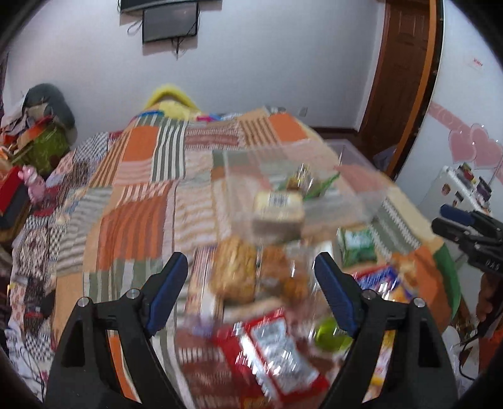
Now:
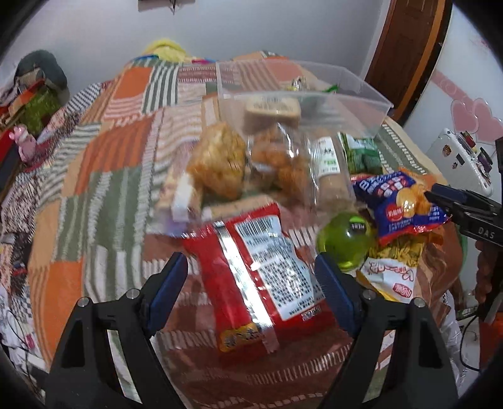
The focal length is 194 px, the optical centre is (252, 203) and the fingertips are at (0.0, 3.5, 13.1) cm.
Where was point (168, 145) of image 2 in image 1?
[184, 239]
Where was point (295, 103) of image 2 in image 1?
[300, 206]
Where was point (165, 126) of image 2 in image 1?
[178, 215]
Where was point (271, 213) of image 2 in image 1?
[278, 319]
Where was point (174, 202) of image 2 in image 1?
[201, 310]
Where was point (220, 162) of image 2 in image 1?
[237, 284]
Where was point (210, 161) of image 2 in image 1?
[230, 285]
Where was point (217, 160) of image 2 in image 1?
[235, 283]
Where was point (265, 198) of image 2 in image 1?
[273, 302]
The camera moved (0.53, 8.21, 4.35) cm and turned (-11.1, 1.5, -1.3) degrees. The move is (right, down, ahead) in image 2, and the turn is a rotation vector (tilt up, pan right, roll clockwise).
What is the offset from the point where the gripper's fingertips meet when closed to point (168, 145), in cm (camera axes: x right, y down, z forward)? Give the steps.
Same point in image 1: (184, 239)
Lens distortion: too large to triangulate
Depth ≈ 25.4 cm
Right of the camera ≈ -12.2 cm
Down from the camera ≈ -8.5 cm
Offset = (right, down, depth) - fingertips = (-12.2, -8.5, 25.4) - (0.0, 3.5, 13.1) = (-12.2, -12.0, 12.3) cm
Between the fingers? no
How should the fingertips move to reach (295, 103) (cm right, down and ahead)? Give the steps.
Same point in image 1: (300, 206)
Lens distortion: too large to triangulate
Depth ≈ 20.0 cm
Right of the camera ≈ 5.1 cm
Down from the camera ≈ -11.6 cm
Offset = (right, down, depth) - fingertips = (5.1, -11.6, 20.0) - (0.0, 3.5, 13.1) = (5.1, -15.1, 6.9) cm
Between the fingers? no
